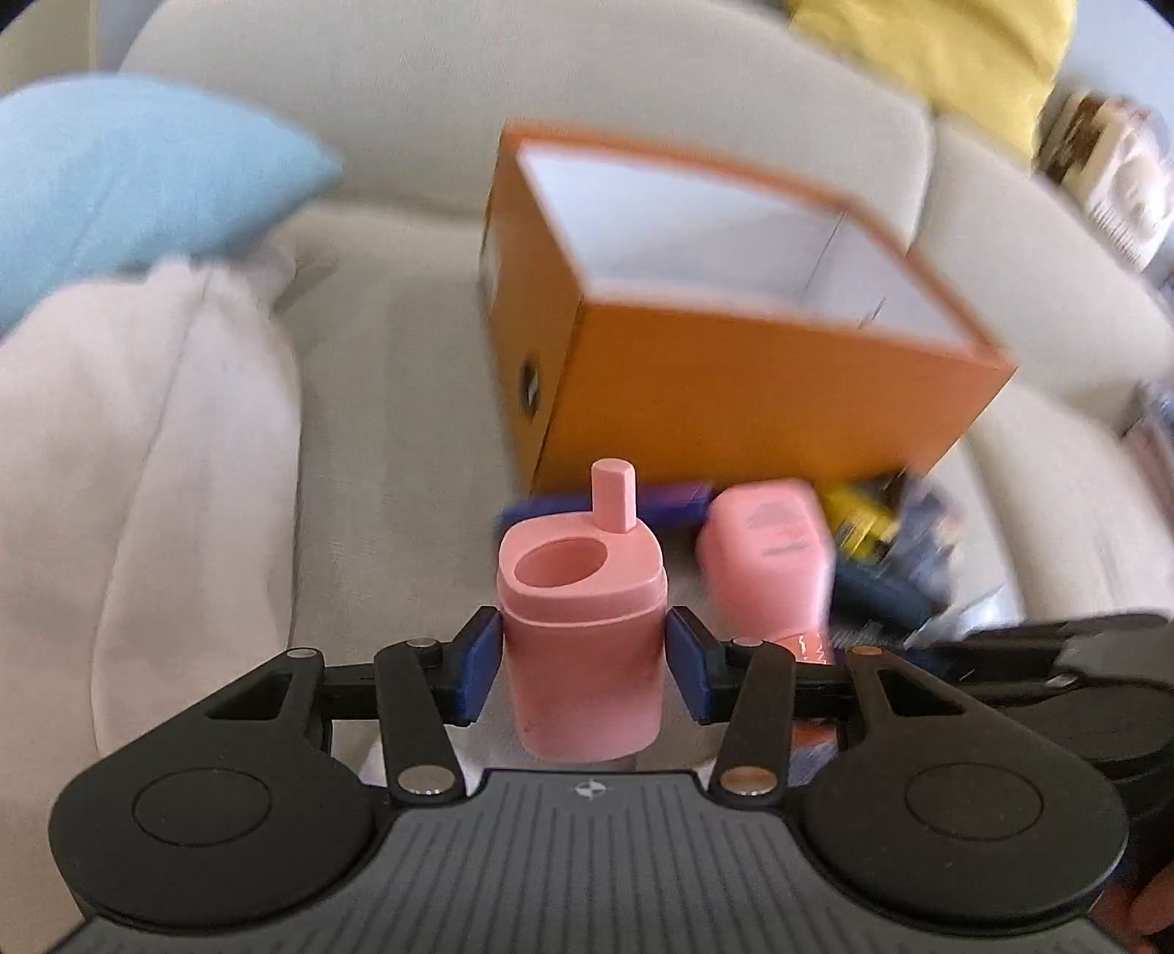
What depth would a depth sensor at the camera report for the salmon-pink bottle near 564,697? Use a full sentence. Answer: Measured from the camera, the salmon-pink bottle near 564,697 is 12.8 centimeters away.
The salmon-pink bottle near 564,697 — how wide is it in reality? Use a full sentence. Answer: From the image, the width of the salmon-pink bottle near 564,697 is estimated at 3.9 centimeters.
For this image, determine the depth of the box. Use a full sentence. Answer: The depth at the box is 17.4 centimeters.
